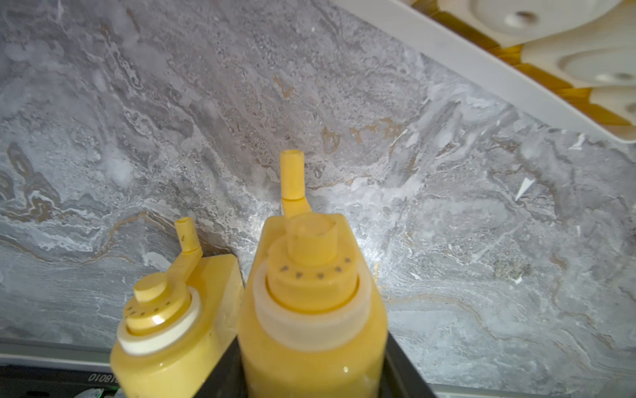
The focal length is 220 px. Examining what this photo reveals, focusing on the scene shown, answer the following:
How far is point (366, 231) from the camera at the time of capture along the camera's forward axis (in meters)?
0.181

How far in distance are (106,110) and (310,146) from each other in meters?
0.125

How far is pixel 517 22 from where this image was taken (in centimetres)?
8.6

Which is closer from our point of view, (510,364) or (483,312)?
(483,312)

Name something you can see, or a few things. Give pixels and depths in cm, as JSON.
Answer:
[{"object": "dark strip", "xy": [103, 378], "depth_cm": 19.8}, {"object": "desk", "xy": [206, 103], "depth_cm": 13.8}]

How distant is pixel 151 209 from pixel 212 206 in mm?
41

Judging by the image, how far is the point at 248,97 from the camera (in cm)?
13.9

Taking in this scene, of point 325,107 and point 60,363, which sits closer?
point 325,107

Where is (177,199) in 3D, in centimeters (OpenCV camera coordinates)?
(-9.4, -0.3, 15.5)

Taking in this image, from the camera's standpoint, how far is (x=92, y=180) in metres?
0.145

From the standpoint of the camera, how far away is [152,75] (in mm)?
130

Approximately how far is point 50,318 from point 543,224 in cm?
41.9

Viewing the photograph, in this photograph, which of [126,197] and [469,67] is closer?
[469,67]

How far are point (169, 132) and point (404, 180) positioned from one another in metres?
0.165

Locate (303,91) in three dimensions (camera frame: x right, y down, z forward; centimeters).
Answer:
(-0.6, -6.7, 14.1)

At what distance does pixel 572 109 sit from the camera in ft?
0.394

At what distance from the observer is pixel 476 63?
119 millimetres

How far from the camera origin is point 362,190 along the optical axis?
0.553 feet
